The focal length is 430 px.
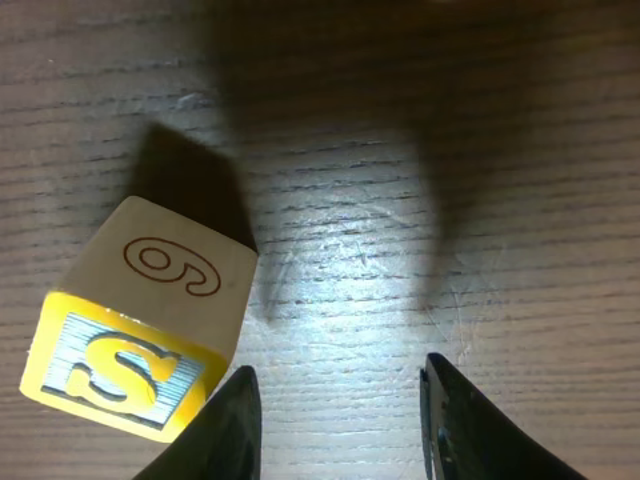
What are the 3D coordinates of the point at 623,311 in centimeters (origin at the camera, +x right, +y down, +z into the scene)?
(7.3, 1.7, 10.2)

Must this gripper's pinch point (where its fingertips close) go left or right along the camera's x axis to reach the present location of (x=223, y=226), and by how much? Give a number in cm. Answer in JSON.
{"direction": "left", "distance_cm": 2.2}

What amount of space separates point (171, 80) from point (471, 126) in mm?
55

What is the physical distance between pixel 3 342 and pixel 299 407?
81mm

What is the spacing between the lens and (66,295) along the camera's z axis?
66 mm

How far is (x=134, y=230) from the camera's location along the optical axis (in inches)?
3.18

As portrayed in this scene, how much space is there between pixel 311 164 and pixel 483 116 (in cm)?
3.3

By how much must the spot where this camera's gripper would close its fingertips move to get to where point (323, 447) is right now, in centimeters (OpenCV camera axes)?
(-0.1, 3.1, 4.1)

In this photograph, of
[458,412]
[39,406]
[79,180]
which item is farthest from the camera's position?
[39,406]

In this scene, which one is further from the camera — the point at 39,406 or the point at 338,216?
the point at 39,406

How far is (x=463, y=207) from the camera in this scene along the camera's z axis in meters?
0.088

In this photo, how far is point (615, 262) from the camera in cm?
9.4

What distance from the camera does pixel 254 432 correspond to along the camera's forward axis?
86mm

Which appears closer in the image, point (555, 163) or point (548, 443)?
point (555, 163)

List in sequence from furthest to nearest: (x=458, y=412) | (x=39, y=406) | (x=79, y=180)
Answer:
(x=39, y=406)
(x=79, y=180)
(x=458, y=412)

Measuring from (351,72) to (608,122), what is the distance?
1.90 inches

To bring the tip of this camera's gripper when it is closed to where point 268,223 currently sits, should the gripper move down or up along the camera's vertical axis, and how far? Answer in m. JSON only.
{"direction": "up", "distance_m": 0.038}

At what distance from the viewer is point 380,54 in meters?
0.073

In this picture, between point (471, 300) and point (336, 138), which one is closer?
point (336, 138)

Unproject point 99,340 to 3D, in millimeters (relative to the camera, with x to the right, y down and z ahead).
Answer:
(-35, 16, 70)

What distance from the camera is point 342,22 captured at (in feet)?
0.231

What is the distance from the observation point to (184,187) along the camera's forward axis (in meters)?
0.088

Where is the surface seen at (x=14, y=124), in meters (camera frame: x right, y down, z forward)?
(-0.057, -0.022, 0.082)

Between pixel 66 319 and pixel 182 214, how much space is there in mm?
31

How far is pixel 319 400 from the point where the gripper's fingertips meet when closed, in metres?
0.031

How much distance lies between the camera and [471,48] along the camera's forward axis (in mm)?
72
